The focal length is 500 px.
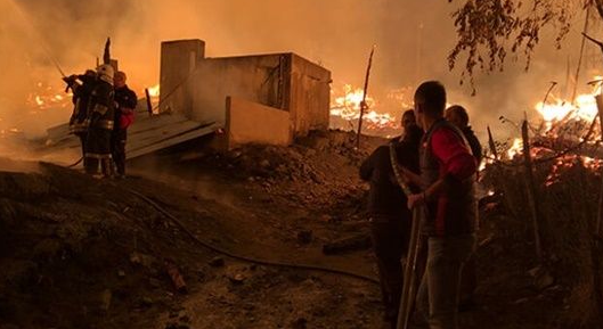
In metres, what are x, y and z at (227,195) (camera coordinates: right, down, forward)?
(-1.70, 0.71, 11.58)

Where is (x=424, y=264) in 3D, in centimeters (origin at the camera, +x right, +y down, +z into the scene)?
(117, 96, 471)

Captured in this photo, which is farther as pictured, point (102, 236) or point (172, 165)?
point (172, 165)

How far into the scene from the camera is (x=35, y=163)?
8561 millimetres

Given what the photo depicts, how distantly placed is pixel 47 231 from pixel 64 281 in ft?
2.33

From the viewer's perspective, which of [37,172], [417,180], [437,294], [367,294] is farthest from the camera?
[37,172]

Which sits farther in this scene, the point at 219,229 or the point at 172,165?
the point at 172,165

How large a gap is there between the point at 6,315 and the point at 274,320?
98.5 inches

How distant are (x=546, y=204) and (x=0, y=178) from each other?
642cm

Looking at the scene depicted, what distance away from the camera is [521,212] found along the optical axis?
6.07 meters

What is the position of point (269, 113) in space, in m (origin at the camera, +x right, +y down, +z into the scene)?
(-0.97, -1.57, 15.37)

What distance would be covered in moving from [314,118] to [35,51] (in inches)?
1072

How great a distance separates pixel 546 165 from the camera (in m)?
7.02

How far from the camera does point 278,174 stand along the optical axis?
524 inches

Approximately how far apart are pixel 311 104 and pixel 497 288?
13692 millimetres

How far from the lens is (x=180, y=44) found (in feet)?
57.1

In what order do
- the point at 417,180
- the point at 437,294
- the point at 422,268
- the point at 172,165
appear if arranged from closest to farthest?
1. the point at 437,294
2. the point at 417,180
3. the point at 422,268
4. the point at 172,165

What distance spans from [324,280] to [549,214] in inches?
112

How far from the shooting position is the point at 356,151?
18.4m

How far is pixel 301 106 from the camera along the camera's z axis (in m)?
17.6

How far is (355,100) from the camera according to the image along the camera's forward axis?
189 ft

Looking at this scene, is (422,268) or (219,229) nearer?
(422,268)

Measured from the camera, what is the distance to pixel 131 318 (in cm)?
527
